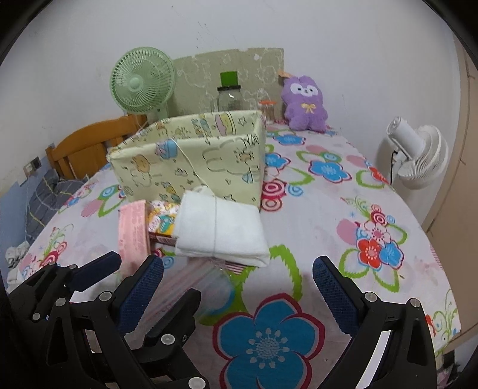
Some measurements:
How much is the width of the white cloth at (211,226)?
8.1cm.
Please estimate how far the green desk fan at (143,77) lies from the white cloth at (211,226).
46.8cm.
